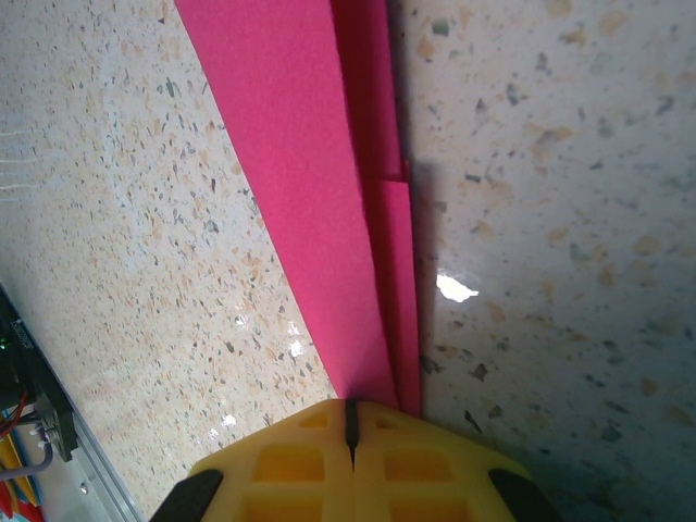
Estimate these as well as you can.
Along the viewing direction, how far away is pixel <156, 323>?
Pixel <156, 323> appears at a camera distance of 0.163 meters.
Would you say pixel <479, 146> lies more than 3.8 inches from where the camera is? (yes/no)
No.
